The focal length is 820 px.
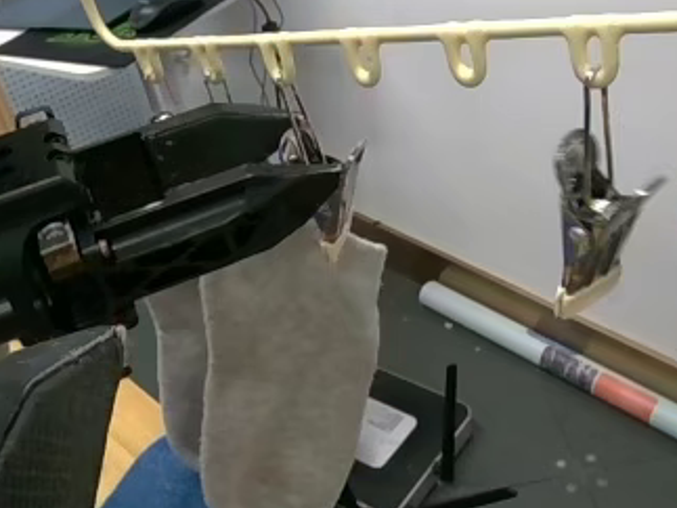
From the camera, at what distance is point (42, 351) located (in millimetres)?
89

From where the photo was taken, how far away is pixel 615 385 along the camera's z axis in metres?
1.13

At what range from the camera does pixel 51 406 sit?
80mm

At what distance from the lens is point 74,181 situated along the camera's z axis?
8.24 inches

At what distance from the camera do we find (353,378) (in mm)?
356

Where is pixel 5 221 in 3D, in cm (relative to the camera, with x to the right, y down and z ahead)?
(-8.4, -0.8, 20.6)

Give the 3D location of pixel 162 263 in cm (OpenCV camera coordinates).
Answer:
(-4.6, 0.2, 21.7)

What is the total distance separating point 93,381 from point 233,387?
0.794 feet

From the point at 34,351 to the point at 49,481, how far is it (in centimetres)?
1.6

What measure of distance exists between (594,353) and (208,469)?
95.7 centimetres

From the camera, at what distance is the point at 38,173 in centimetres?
21.0

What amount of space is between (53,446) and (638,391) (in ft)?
3.74

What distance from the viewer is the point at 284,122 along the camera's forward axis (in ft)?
0.85

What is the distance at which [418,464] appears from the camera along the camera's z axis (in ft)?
3.40

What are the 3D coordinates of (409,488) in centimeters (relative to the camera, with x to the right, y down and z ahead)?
(8.8, 28.8, 101.4)

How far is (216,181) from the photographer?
0.22 meters
